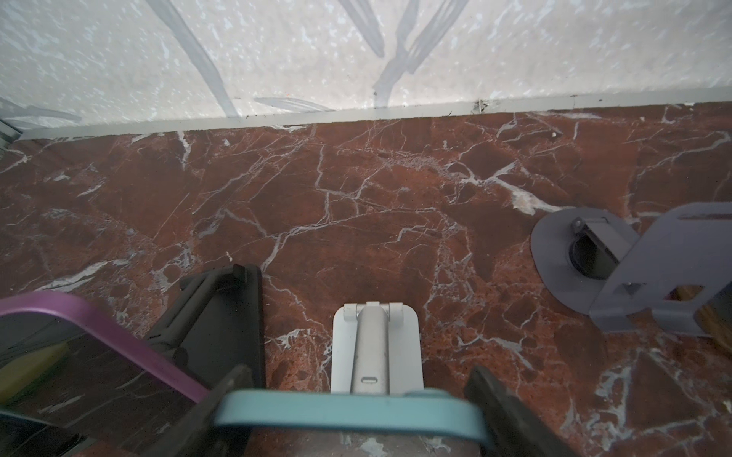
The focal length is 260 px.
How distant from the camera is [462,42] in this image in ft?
0.84

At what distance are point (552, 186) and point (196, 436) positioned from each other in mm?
288

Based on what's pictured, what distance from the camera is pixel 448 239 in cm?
22.8

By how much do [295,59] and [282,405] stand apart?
0.32 m

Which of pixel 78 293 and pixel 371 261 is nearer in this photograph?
pixel 371 261

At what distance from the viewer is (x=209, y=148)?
314 mm

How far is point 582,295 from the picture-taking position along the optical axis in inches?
7.66

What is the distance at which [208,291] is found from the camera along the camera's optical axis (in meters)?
0.20

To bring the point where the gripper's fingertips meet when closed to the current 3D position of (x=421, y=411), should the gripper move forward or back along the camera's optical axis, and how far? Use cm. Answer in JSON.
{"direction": "back", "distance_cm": 3.4}

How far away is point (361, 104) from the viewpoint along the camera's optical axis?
1.068ft

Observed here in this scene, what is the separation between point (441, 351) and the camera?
19.5 centimetres

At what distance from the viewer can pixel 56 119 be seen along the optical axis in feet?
1.28

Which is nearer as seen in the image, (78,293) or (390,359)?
(390,359)

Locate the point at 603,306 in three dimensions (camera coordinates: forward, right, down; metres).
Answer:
(0.164, 0.157, 0.045)

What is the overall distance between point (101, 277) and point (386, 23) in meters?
0.37

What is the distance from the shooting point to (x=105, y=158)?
0.34 metres

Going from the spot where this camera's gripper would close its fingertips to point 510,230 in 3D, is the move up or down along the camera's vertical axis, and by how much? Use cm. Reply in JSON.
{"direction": "up", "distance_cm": 5.0}

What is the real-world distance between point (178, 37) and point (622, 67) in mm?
464

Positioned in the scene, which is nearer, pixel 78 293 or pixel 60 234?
pixel 78 293

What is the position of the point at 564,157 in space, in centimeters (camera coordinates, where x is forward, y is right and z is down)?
(24.3, 19.6, -6.4)

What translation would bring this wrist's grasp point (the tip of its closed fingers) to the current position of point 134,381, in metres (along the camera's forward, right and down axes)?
(0.019, -0.096, 0.012)

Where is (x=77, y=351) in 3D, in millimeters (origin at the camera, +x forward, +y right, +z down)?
(96, -104, 42)

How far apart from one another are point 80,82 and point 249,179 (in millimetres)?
272

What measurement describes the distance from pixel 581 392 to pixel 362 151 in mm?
255

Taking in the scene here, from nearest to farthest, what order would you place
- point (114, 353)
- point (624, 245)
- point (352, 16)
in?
point (114, 353)
point (624, 245)
point (352, 16)

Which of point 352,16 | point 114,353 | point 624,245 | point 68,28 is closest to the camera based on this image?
point 114,353

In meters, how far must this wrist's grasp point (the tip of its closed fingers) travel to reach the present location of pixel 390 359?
0.11
